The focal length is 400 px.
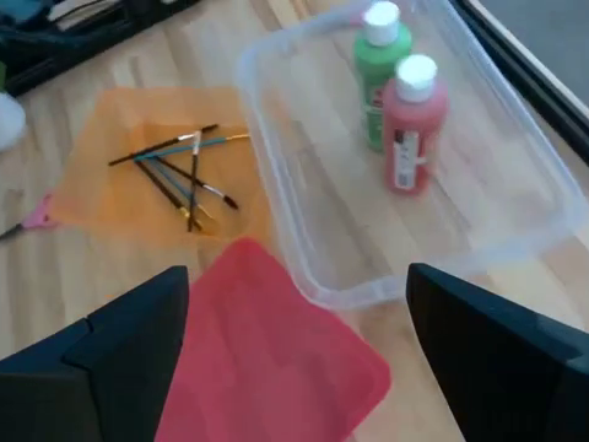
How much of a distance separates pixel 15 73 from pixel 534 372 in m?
0.804

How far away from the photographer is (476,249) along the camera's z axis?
0.398 metres

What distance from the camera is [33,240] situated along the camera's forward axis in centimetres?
51.3

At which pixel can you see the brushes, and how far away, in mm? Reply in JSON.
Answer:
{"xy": [199, 182], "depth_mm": 491}

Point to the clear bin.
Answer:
(351, 233)

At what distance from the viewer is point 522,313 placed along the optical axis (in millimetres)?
79

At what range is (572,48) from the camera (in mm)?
1431

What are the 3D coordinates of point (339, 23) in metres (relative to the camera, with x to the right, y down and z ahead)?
(0.040, -0.177, 0.360)

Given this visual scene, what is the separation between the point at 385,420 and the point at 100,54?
66.6cm

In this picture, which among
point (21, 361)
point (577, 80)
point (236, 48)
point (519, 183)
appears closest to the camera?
point (21, 361)

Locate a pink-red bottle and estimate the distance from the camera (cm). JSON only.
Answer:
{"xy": [415, 122], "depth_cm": 31.7}

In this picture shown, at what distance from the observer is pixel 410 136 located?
0.331 m

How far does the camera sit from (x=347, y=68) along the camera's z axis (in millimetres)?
521

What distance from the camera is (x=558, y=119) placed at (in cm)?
42.5

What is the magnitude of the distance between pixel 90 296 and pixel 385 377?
0.344 m

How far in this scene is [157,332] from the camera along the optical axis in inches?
3.13

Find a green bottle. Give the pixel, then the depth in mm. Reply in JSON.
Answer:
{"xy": [381, 55], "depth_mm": 340}

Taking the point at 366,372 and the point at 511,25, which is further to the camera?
the point at 511,25

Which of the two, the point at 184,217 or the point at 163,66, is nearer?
the point at 184,217

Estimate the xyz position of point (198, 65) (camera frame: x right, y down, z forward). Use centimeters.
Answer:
(-14.3, -22.9, 57.8)

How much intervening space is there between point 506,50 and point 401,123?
0.816ft
